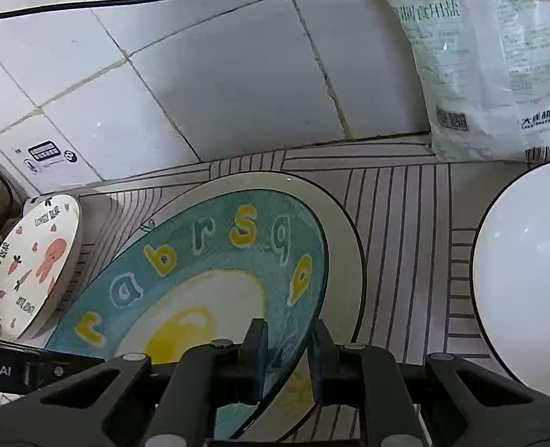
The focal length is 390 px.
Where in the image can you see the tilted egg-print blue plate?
(203, 297)

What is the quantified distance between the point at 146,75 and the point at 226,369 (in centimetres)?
28.5

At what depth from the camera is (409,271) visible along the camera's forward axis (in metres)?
0.22

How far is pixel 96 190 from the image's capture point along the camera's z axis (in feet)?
1.41

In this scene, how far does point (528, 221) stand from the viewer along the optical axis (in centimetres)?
15.2

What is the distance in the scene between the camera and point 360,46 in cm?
24.6

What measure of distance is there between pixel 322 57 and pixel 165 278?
0.18 meters

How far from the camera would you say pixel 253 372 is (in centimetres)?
9.1

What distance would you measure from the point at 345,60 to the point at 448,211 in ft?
0.41

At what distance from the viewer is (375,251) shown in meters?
0.23

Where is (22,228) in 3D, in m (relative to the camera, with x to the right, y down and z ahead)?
(-0.315, 0.003, 0.424)

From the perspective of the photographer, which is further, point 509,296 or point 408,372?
point 509,296

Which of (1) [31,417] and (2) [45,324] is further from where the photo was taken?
(2) [45,324]

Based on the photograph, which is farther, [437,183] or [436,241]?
[437,183]

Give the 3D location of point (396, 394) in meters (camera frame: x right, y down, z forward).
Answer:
(0.024, 0.034, 0.071)

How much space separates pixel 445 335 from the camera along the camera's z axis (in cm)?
18.5

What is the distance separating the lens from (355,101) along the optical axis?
28.4cm

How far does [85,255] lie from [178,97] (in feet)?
0.59
